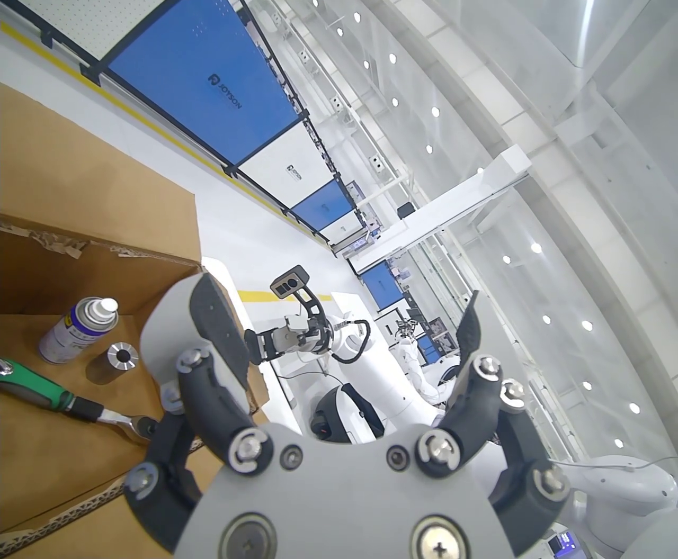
The z-distance from the camera to the spray can at (80, 331) is 0.24 meters.
Of pixel (301, 16) and pixel (179, 110), the camera is closer to pixel (179, 110).
The estimated depth of pixel (583, 438) from the camera is 5.49 meters.
